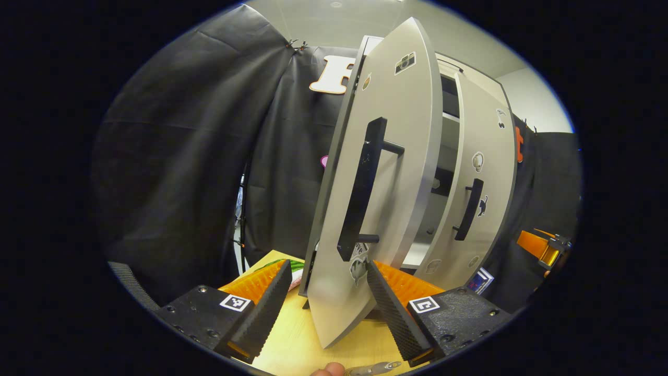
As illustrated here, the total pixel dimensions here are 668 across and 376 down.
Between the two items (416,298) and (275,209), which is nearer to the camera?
(416,298)

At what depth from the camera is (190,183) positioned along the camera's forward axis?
447 millimetres

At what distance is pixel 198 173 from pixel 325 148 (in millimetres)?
569

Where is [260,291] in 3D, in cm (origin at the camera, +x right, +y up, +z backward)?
(-4.6, -7.3, -8.0)

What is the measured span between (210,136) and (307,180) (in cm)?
48.7

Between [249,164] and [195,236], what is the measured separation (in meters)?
0.473

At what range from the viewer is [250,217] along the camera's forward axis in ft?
2.500

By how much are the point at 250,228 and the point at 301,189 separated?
0.361m

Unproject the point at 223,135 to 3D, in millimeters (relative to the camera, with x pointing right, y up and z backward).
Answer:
(-447, 247, -538)

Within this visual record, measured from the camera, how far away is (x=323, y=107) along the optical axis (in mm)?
735

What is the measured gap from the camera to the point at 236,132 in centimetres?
59.9

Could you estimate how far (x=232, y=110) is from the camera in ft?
1.729

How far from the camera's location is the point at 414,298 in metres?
0.073

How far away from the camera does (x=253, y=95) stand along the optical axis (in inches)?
23.36

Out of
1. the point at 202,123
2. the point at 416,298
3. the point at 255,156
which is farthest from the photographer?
the point at 255,156

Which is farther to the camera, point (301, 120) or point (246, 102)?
point (301, 120)

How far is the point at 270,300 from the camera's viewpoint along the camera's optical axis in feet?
0.250

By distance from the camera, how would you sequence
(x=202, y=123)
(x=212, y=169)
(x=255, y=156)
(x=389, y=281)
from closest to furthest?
1. (x=389, y=281)
2. (x=202, y=123)
3. (x=212, y=169)
4. (x=255, y=156)

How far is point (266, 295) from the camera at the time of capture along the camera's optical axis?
77mm

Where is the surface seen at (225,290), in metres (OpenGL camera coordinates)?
(-0.068, -0.073, -0.070)

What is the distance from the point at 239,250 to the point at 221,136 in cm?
67.5

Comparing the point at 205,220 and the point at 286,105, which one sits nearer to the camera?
the point at 205,220

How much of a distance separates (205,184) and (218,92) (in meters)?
0.415
